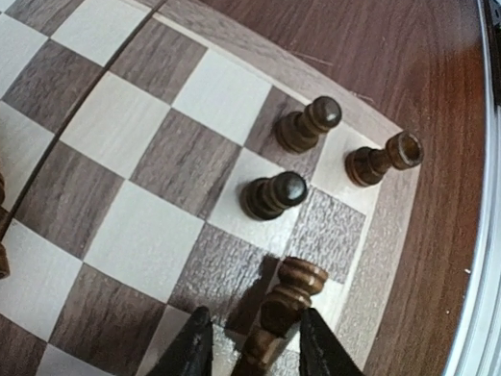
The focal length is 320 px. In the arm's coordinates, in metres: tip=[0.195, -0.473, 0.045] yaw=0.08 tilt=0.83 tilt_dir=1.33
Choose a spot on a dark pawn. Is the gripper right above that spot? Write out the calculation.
Dark pawn: at (299, 130)
Going straight down, the gripper lands at: (253, 320)
Offset right in the image ≈ 0.013 m
Offset up in the image ≈ 0.065 m
Image right, in the arm's axes = (cos(yaw), sin(yaw)) = (cos(0.08), sin(0.08)) = (0.997, 0.080)
Image up, in the arm's axes = (-sin(yaw), cos(yaw)) = (-0.080, 0.997)
Move = offset right · image right + offset up · image up = 0.013 · (0.997, 0.080) + 0.065 · (-0.080, 0.997) = (0.008, 0.066) m
Target = tip + move = (0.195, -0.473) + (0.008, 0.066) = (0.203, -0.407) m
Distance to move = √(0.008² + 0.066²) = 0.066 m
Lined up (within 0.02 m)? 0.066 ≥ 0.02, so no
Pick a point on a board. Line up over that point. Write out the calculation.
Board: at (137, 101)
Going straight down, the gripper lands at: (253, 320)
Offset right in the image ≈ -0.044 m
Offset up in the image ≈ 0.074 m
Image right, in the arm's axes = (cos(yaw), sin(yaw)) = (cos(0.08), sin(0.08)) = (0.997, 0.080)
Image up, in the arm's axes = (-sin(yaw), cos(yaw)) = (-0.080, 0.997)
Move = offset right · image right + offset up · image up = -0.044 · (0.997, 0.080) + 0.074 · (-0.080, 0.997) = (-0.050, 0.070) m
Target = tip + move = (0.195, -0.473) + (-0.050, 0.070) = (0.145, -0.403) m
Distance to move = √((-0.050)² + 0.070²) = 0.086 m
Lined up before moving (within 0.02 m)? 0.086 ≥ 0.02, so no
